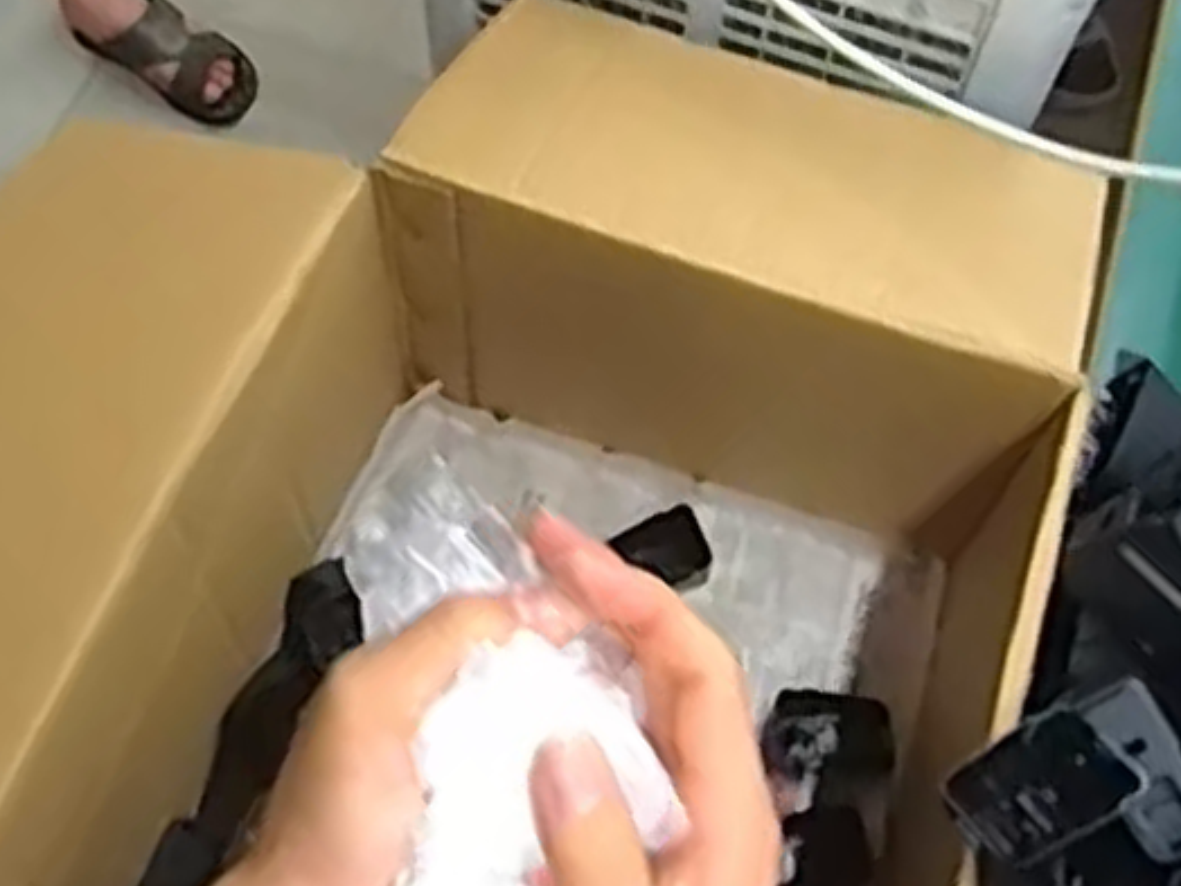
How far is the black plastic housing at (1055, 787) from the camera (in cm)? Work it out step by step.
Edge pixels: (969, 842), (1105, 741)
Real size: about 6.6 cm
Size in pixels = sqrt((1105 - 969)^2 + (842 - 741)^2) = 169 px
Focal length: about 1480 px
Distance = focal length * real size / size in pixels = 1480 * 6.6 / 169 = 57.8 cm
